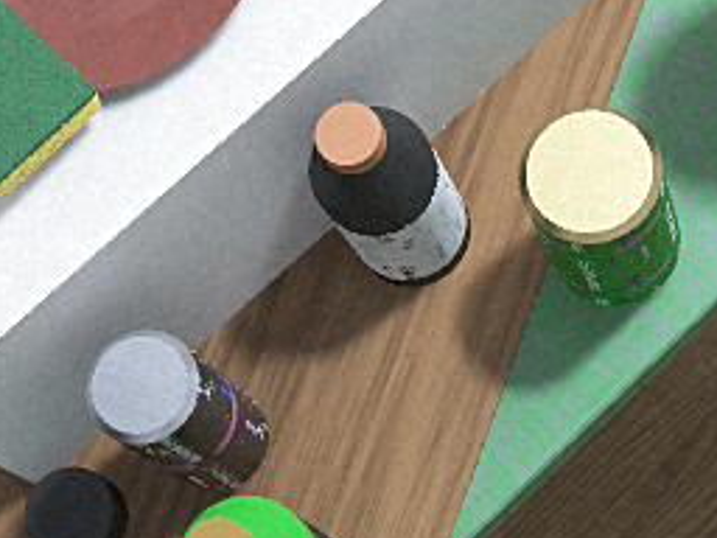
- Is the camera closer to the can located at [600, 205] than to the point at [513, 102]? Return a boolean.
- true
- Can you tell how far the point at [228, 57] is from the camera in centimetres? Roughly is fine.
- 118 cm, roughly.
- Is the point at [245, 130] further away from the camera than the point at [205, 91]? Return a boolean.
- false
